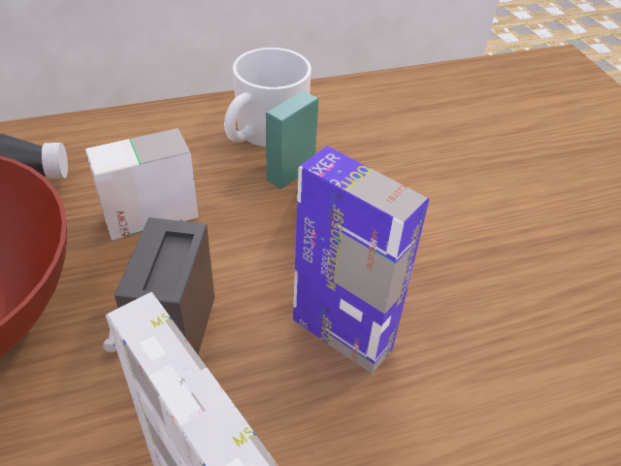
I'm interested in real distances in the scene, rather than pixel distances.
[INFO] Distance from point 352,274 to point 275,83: 307 mm
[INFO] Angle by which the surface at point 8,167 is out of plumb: 13 deg
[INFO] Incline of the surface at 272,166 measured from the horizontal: 90 deg
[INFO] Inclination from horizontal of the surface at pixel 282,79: 88 deg
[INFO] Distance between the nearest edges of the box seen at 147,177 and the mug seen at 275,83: 55 mm
